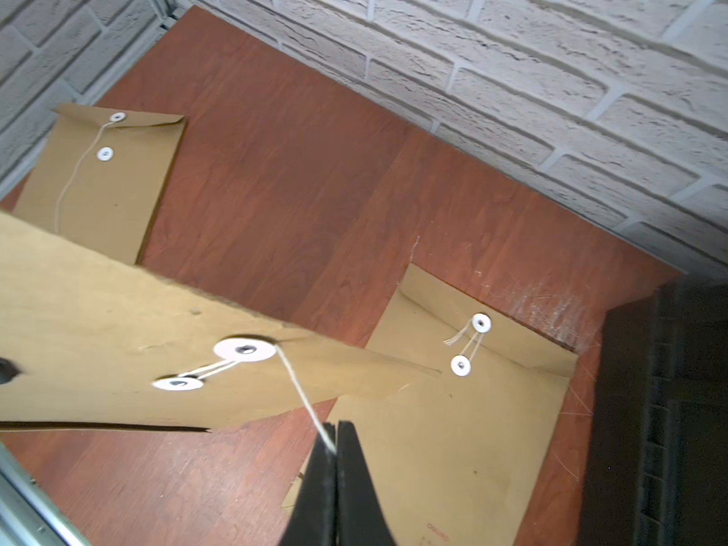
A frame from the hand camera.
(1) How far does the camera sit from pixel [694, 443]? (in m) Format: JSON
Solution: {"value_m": 0.281}
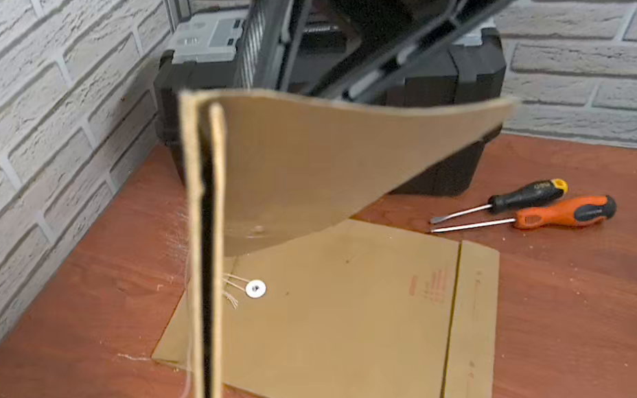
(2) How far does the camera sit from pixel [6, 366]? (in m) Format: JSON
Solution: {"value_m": 0.480}
